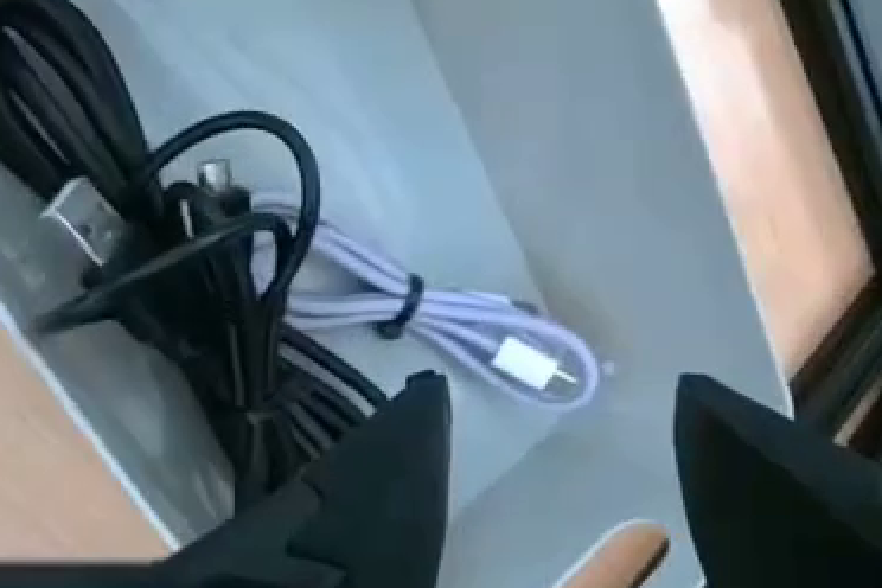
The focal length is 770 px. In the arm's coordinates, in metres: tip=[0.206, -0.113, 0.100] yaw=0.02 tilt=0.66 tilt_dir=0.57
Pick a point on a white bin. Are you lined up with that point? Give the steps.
White bin: pixel (411, 8)
Going straight down, the gripper lands at: (308, 359)
Offset right in the picture ≈ 0.031 m
Offset up in the picture ≈ 0.091 m
Picture right, in the arm's axes = (cos(yaw), sin(yaw)) = (cos(0.02), sin(0.02)) = (1.000, 0.020)
Picture up, in the arm's axes = (-sin(yaw), cos(yaw)) = (-0.020, 1.000)
Move = offset right × picture right + offset up × picture up = 0.031 × (1.000, 0.020) + 0.091 × (-0.020, 1.000) = (0.029, 0.092) m
Goal = tip + move = (0.206, -0.113) + (0.029, 0.092) = (0.235, -0.021) m
Distance to move = √(0.029² + 0.092²) = 0.096 m
Lined up (within 0.02 m)? 0.096 ≥ 0.02, so no
